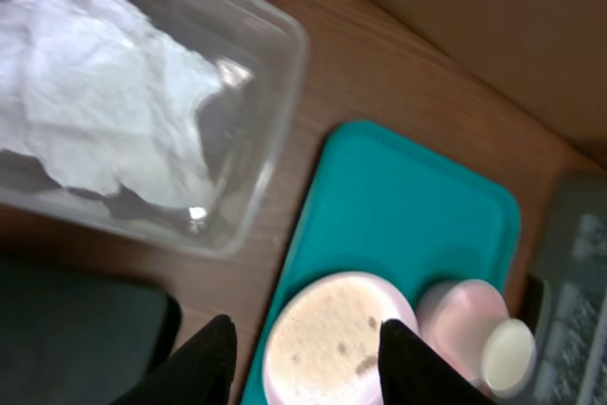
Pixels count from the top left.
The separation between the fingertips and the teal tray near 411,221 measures 0.369 meters.
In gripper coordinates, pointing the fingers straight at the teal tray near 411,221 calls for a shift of 0.123 meters to the right and 0.141 meters down.
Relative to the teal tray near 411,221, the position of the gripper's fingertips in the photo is lower.
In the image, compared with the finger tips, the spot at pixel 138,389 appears lower.
